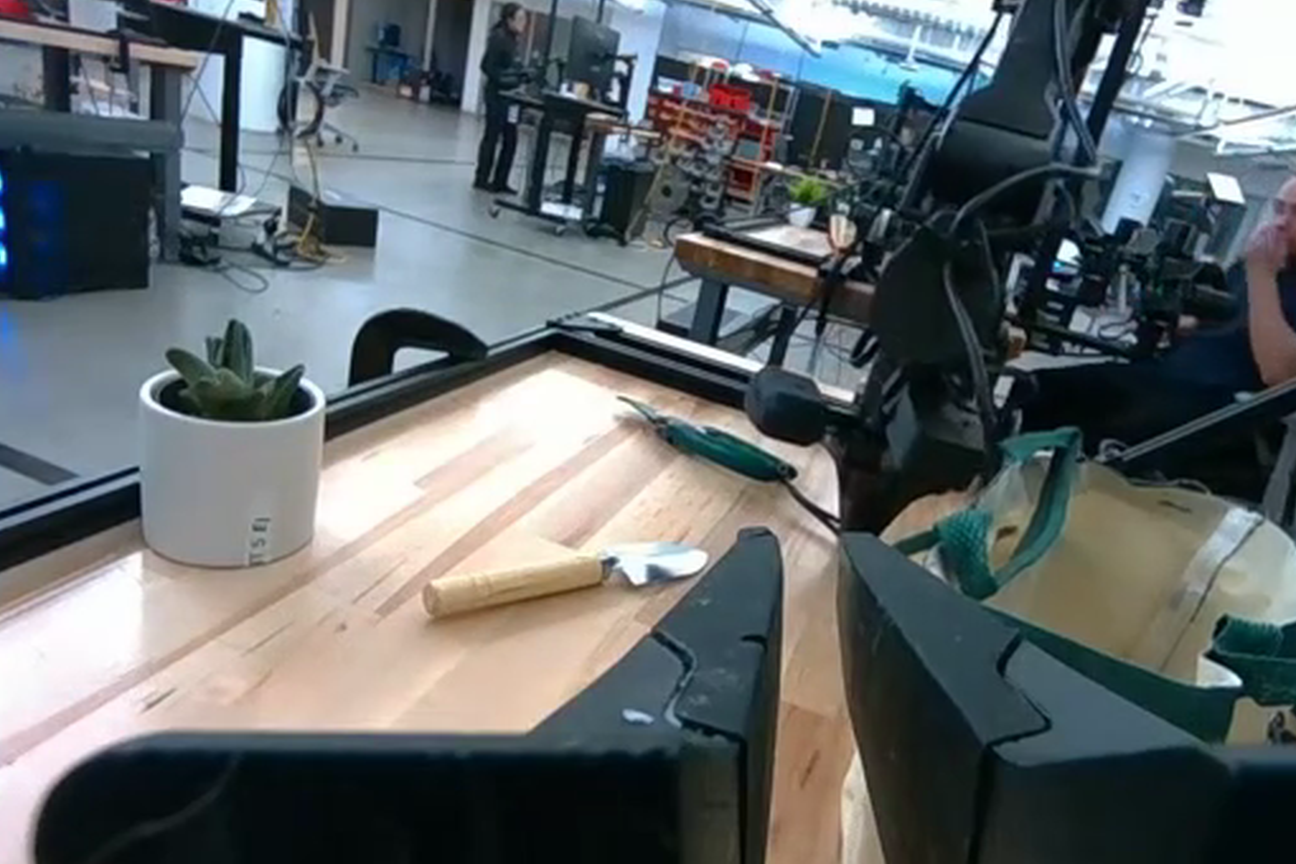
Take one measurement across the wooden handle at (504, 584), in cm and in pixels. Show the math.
Actual size ≈ 9.4 cm
Edge pixels: (423, 601), (602, 565)
Apparent size = √((602 − 423)² + (601 − 565)²) = 183 px
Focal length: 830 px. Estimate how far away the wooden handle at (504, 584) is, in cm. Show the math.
Distance = focal length × actual size ÷ apparent size = 830 × 9.4 ÷ 183 = 42.6 cm
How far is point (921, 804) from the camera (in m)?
0.078
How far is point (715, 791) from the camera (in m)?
0.047
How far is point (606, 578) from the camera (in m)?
0.451
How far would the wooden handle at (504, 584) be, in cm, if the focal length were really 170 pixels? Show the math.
Distance = focal length × actual size ÷ apparent size = 170 × 9.4 ÷ 183 = 8.7 cm
